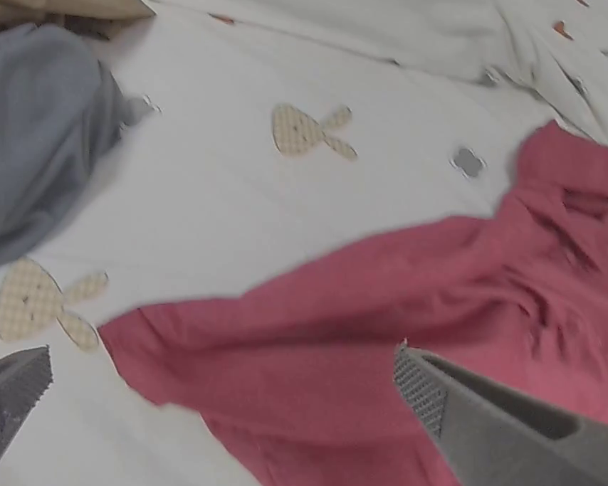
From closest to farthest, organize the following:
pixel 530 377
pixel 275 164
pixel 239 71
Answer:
1. pixel 530 377
2. pixel 275 164
3. pixel 239 71

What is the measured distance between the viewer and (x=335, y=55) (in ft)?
1.27

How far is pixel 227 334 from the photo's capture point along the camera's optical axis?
0.726 feet

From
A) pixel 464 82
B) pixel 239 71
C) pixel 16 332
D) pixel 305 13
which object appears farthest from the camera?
pixel 464 82

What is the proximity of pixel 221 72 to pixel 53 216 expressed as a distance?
0.21 m

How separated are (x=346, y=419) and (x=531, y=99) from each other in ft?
1.56

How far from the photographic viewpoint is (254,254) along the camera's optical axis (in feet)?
0.90

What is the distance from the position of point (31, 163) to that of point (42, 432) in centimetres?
17.2

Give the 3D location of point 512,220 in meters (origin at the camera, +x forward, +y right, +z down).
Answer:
(0.295, 0.171, -0.013)

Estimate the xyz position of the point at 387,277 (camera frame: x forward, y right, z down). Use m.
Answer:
(0.246, 0.054, 0.023)

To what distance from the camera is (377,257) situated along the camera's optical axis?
0.25 meters

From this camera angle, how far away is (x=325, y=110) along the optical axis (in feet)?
1.14

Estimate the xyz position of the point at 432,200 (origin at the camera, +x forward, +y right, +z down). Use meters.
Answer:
(0.339, 0.118, -0.036)

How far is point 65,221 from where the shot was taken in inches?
9.32

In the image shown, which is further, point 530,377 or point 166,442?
point 530,377

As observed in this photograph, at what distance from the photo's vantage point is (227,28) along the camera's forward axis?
362 mm

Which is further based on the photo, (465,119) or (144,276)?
(465,119)

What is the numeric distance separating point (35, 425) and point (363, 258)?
0.23 metres

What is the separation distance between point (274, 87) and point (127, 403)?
0.30 m

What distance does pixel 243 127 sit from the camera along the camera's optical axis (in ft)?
1.03

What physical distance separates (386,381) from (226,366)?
0.318ft

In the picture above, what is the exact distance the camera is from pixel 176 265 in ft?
0.83

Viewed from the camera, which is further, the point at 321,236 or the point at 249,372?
the point at 321,236
